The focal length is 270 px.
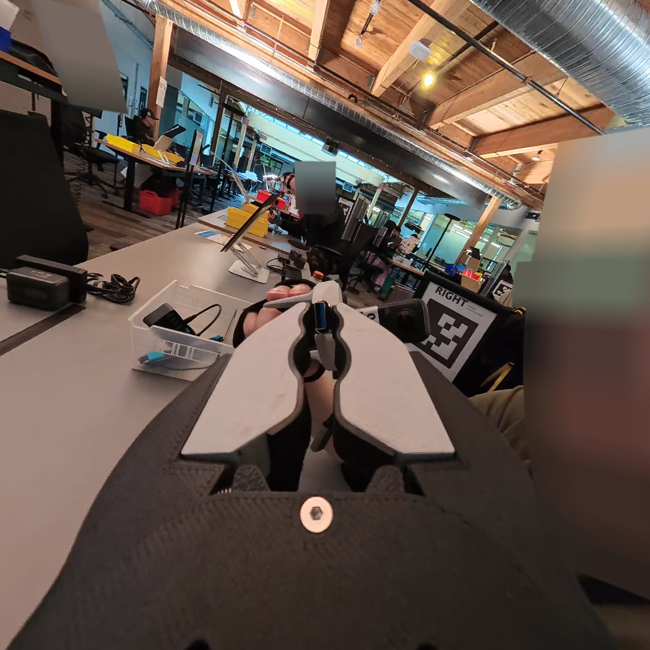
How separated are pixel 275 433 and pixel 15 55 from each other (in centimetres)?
300.5

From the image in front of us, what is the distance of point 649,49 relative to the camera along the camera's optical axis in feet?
5.821

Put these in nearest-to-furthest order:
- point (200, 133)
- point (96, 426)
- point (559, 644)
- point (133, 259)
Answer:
1. point (559, 644)
2. point (96, 426)
3. point (133, 259)
4. point (200, 133)

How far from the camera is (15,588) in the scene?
0.225 m

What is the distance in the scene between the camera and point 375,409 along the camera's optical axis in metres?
0.075

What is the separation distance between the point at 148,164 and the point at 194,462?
4530 millimetres

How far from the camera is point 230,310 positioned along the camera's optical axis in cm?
66.1

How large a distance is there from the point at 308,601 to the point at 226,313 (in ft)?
2.208

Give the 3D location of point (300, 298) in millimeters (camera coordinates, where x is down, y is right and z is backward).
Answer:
(-18, -17, -187)

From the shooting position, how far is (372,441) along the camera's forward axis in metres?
0.066

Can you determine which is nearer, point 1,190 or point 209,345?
point 209,345

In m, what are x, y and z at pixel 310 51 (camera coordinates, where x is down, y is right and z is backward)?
(-4.328, -0.228, -4.317)

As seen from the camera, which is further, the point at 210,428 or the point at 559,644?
the point at 210,428

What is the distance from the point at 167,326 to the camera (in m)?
0.488

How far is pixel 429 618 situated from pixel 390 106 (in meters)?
6.387

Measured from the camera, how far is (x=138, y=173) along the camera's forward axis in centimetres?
387.2

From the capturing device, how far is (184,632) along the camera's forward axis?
38 millimetres

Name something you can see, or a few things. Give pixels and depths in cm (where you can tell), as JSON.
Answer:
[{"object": "grey table", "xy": [70, 387], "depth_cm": 40.0}, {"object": "black power brick", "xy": [38, 286], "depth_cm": 49.6}, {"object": "clear bin", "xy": [182, 334]}]
